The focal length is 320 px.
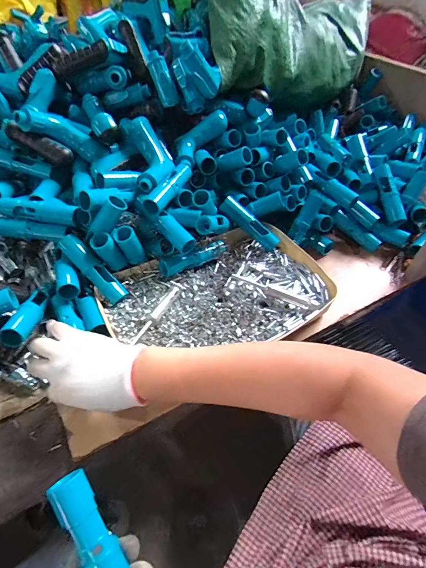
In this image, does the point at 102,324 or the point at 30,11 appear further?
the point at 30,11

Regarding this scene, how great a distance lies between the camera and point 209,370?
12.21 inches

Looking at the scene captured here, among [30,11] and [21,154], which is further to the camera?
[30,11]

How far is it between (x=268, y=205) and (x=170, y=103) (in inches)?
9.73

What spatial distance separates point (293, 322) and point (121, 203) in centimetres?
30.2

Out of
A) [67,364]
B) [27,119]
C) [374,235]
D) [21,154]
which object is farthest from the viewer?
[374,235]

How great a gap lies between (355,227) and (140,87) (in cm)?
48.0

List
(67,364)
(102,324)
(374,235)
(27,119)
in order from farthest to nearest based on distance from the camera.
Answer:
1. (374,235)
2. (27,119)
3. (102,324)
4. (67,364)

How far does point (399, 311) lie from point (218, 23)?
66.9 centimetres

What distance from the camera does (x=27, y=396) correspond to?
1.368ft

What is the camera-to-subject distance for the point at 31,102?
538mm

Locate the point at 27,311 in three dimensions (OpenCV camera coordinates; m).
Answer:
(-0.248, 0.036, 0.428)

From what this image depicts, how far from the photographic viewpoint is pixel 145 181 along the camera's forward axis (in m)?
0.499

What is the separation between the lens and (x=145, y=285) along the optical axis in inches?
20.17

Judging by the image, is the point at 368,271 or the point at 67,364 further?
the point at 368,271

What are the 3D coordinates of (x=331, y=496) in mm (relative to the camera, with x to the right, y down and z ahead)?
(173, 311, 459)

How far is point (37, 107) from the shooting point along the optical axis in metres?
0.540

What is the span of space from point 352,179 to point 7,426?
0.706m

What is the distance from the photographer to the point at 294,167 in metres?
0.613

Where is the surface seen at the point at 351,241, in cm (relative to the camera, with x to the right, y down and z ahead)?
(27.8, -8.5, 64.1)

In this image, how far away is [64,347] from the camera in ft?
1.160

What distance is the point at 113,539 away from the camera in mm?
257

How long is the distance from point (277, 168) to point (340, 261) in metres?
0.216
